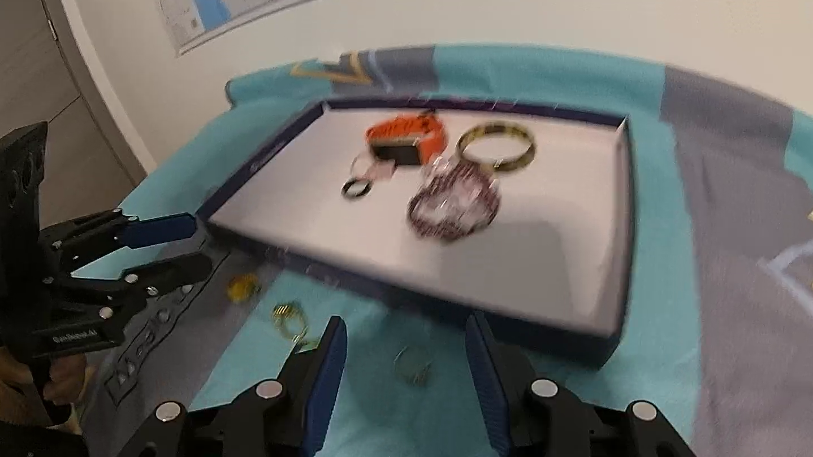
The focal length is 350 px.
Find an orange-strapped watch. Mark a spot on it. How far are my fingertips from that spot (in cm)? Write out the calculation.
Where the fingertips would meet: pixel (407, 333), depth ≈ 12.9 cm
Orange-strapped watch: pixel (410, 139), depth ≈ 25.0 cm
Ahead = object depth - fingertip depth = 25.0 - 12.9 = 12.1 cm
Right of the fingertips ≈ 0.3 cm
Down from the fingertips ≈ -11.0 cm
Straight-line distance = √(ahead² + right² + down²) = √(12.1² + 0.3² + (-11.0)²) = 16.4 cm
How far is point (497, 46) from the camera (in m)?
0.32
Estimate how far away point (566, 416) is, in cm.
6.4
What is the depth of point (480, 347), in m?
0.10
